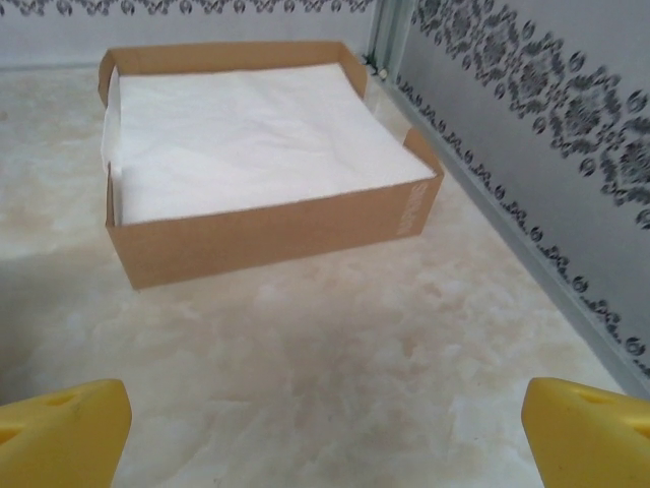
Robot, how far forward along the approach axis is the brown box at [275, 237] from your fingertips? Around 16.2 cm
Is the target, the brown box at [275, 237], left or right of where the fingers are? Left
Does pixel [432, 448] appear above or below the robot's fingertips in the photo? Below
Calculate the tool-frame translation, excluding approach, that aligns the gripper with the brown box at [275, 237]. 3.1 cm to the left and 3.1 cm down
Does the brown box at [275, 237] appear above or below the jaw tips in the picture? Above
